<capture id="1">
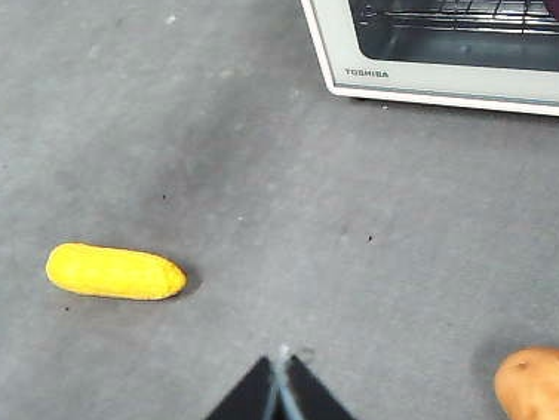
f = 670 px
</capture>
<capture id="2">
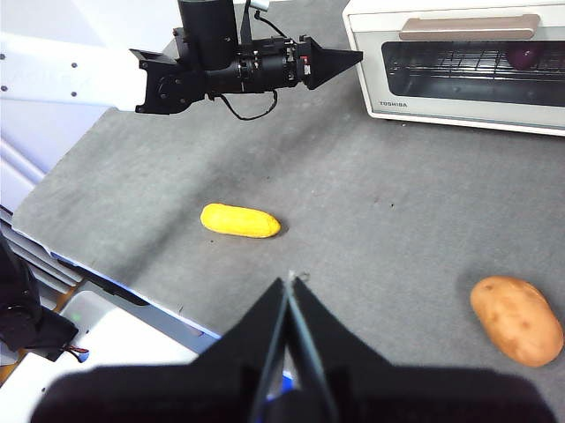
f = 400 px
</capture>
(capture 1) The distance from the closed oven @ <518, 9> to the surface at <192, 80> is 14.5 inches.
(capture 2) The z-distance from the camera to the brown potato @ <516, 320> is 14.3 inches.
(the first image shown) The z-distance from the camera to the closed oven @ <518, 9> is 19.5 inches.
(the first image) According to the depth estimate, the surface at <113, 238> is 25.0 inches from the camera.
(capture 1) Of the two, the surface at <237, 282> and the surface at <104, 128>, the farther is the surface at <104, 128>.
